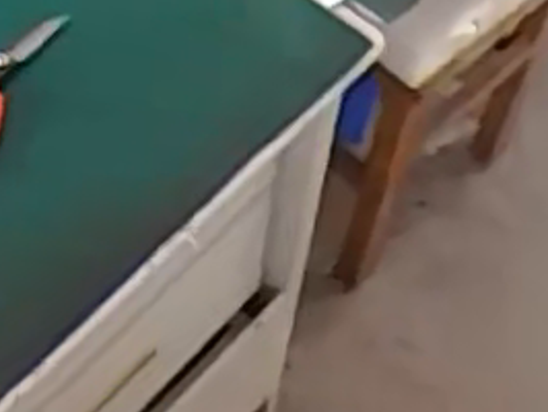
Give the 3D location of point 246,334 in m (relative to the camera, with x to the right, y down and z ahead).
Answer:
(-0.024, 0.111, 1.182)

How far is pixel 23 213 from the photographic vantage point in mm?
819

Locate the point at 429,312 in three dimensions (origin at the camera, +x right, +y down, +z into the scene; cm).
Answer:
(18.4, 12.5, 162.1)

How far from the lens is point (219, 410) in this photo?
46.52 inches

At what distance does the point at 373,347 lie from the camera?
157.8 cm

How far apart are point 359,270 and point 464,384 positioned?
18.1 cm

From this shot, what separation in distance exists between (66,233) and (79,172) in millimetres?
43

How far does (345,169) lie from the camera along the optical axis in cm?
150.7

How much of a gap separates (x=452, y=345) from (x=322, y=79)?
0.787m

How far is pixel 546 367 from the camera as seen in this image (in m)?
1.595

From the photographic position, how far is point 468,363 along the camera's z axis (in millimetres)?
1595

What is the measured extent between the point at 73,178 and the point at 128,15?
125 mm

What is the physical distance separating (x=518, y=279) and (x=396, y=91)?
1.570ft

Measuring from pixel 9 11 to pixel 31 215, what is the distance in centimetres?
14.9

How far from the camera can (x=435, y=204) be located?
5.490 feet

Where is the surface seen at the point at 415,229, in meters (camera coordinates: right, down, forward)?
(0.171, 0.029, 1.663)

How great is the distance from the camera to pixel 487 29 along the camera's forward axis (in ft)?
4.228

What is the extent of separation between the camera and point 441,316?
5.328 ft
